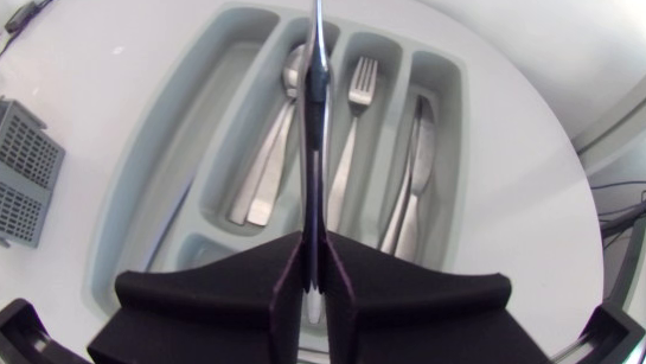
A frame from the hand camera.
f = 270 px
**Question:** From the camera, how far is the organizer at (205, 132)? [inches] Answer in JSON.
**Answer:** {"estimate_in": 9.9}

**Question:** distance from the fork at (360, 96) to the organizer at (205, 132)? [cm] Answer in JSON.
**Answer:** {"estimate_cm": 16.5}

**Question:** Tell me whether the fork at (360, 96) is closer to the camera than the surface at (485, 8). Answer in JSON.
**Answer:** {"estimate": true}

